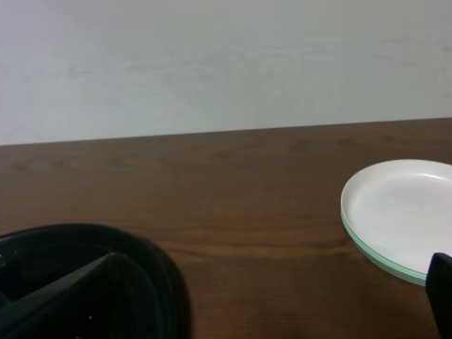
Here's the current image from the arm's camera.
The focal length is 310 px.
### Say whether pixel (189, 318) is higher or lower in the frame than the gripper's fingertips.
Lower.

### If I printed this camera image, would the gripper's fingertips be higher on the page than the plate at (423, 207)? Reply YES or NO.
NO.

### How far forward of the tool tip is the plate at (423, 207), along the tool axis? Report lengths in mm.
About 239 mm.

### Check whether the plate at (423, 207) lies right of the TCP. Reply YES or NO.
YES.

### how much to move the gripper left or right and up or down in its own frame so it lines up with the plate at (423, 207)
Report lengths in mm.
Right: 179 mm / down: 121 mm.

